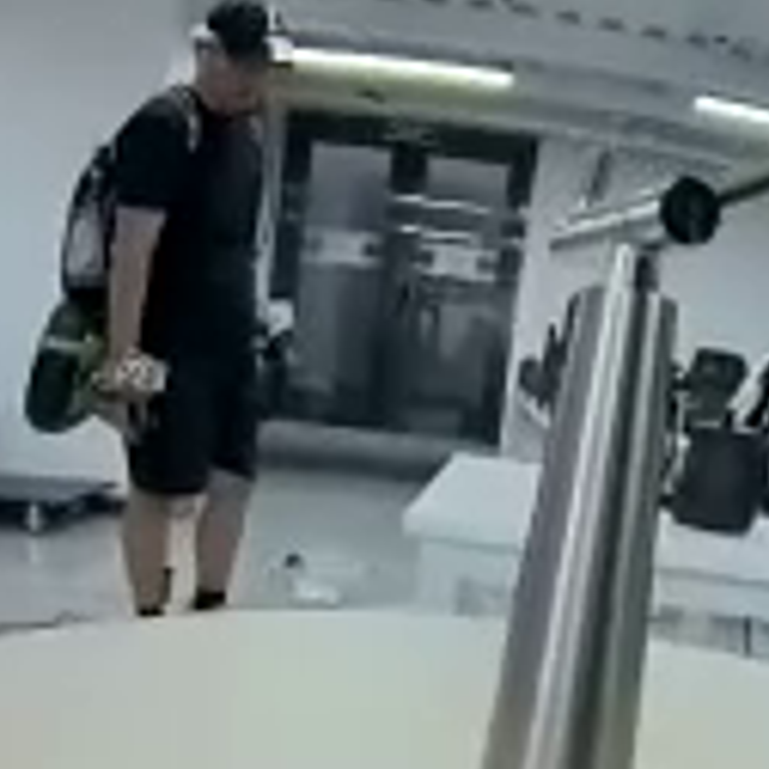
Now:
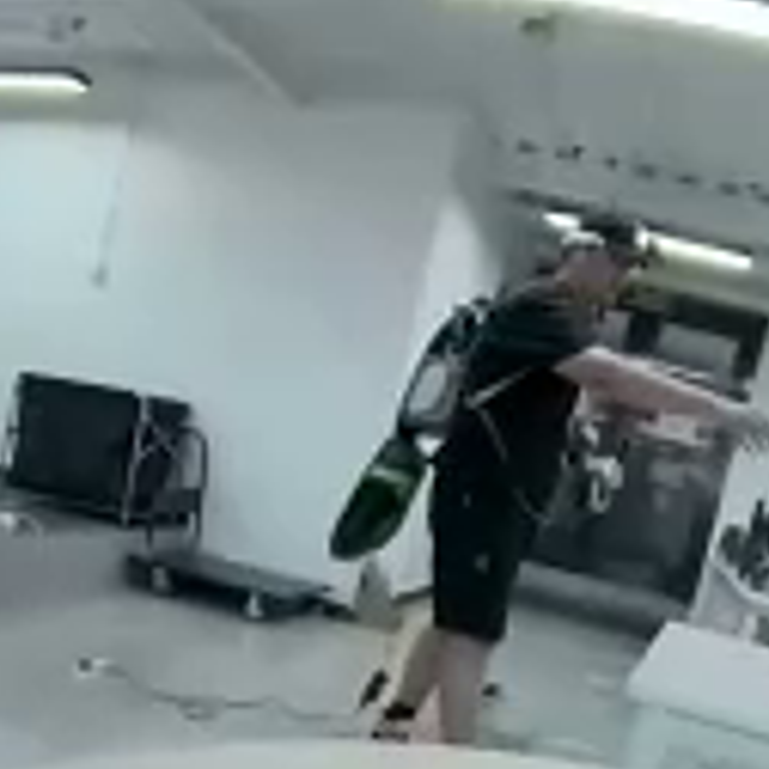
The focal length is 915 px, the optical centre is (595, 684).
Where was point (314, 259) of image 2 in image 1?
[35, 133]
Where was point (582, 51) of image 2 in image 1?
out of view
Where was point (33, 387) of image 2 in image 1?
out of view
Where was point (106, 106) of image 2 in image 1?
out of view
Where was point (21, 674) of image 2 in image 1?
out of view
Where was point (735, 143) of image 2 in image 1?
out of view
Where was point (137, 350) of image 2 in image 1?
out of view
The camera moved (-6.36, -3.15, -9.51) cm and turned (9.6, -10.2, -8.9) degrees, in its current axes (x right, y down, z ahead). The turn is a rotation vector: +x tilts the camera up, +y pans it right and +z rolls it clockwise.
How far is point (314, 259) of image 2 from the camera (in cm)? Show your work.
Same point in image 1: (35, 133)
Lens distortion: too large to triangulate
Depth by eye ≈ 457.2 cm
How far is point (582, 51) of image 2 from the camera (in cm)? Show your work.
Same point in image 1: out of view, so can't triangulate
Depth by eye ≈ 369.9 cm
